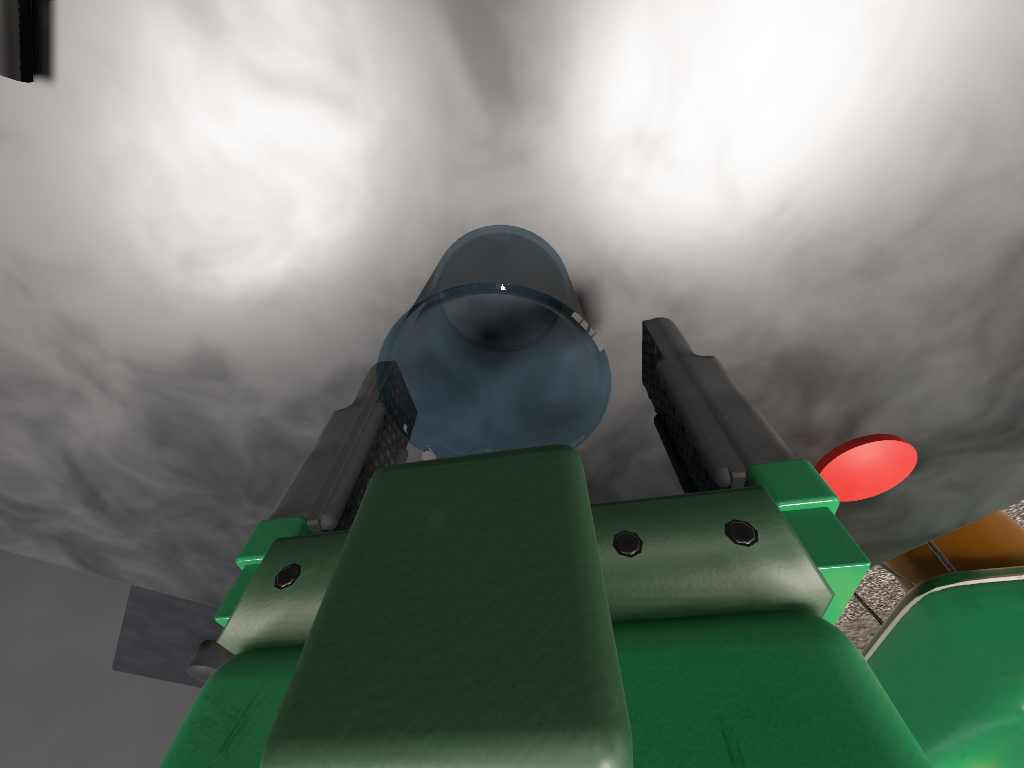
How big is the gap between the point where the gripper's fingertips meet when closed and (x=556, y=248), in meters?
0.060

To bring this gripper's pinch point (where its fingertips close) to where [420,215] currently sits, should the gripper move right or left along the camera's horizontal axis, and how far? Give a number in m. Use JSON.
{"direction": "left", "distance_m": 0.042}

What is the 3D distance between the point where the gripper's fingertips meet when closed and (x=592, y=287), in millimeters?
59

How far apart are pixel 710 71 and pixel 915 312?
0.156 meters

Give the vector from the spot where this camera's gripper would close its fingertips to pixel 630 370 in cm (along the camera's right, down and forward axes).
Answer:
(6.0, -0.2, 5.4)

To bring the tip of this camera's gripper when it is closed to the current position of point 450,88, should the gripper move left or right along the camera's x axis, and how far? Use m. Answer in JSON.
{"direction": "left", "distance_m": 0.026}

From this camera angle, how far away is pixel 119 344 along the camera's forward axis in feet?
0.675

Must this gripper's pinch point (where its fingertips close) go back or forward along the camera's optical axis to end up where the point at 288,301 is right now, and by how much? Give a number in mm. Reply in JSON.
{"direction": "forward", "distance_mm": 33}

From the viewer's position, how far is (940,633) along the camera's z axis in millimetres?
423

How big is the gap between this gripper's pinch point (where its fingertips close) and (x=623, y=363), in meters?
0.076

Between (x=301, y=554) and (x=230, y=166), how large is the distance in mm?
162

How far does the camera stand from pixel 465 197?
0.163m

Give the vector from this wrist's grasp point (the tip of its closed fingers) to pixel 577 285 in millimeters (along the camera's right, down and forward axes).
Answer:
(27, -41, 27)

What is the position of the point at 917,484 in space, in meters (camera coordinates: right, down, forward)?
(0.270, 0.067, 0.262)

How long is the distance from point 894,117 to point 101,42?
285 millimetres

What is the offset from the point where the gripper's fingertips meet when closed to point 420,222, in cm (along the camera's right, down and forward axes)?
(-4.3, -6.4, 1.1)

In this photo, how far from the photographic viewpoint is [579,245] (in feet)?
0.571

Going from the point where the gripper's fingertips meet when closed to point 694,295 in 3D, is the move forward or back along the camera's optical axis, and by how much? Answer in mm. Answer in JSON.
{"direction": "forward", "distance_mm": 29}

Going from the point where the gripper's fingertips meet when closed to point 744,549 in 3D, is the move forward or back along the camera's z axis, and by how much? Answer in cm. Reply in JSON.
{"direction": "back", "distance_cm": 9.8}

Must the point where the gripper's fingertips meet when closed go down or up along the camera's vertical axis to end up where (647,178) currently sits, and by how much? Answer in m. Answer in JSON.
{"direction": "up", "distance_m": 0.077}
